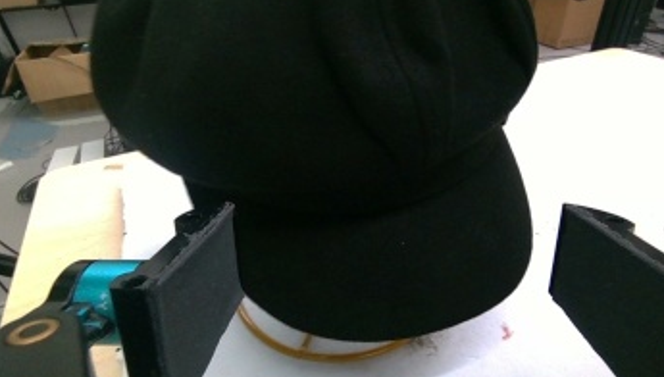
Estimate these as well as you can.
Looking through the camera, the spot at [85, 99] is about 243.8 cm away.
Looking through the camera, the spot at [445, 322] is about 17.2 cm away.
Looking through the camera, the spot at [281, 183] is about 15.8 cm away.
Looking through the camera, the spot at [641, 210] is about 35.2 cm away.
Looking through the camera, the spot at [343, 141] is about 15.1 cm away.
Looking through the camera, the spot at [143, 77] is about 16.2 cm away.
